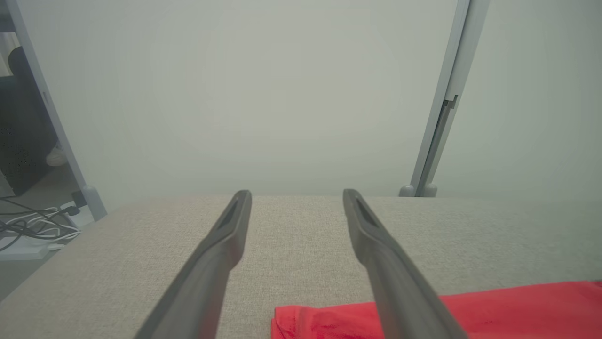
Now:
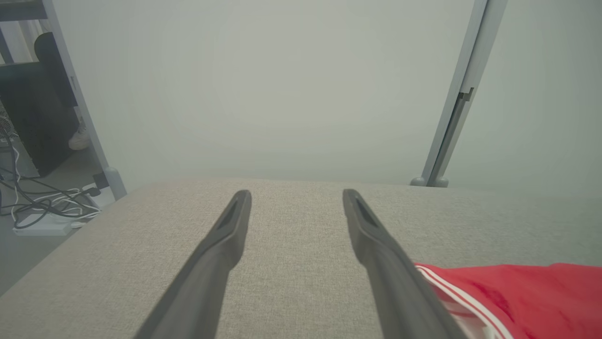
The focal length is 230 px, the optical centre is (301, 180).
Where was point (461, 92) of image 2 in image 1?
[445, 99]
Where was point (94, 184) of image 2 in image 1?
[72, 203]
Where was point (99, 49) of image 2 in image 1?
[72, 63]
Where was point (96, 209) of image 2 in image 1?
[75, 229]
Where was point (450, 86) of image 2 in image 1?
[435, 93]
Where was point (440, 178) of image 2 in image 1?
[428, 185]
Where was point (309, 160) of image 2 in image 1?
[297, 172]
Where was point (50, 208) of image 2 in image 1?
[25, 230]
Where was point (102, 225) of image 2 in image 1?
[71, 256]
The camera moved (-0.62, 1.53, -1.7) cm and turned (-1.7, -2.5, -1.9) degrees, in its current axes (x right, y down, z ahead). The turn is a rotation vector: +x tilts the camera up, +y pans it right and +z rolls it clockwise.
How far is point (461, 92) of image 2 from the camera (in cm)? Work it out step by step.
Same point in image 1: (445, 99)
Lens distortion: small
With the camera's turn undone = (445, 99) rotated by (1.7, 2.5, 1.9) degrees = (464, 94)
Disparity in x = 464 - 461 = 3 px, too small to triangulate
Depth ≈ 59.7 cm
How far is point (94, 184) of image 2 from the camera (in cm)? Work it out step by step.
Same point in image 1: (72, 203)
Lens distortion: too large to triangulate
Depth ≈ 95.8 cm
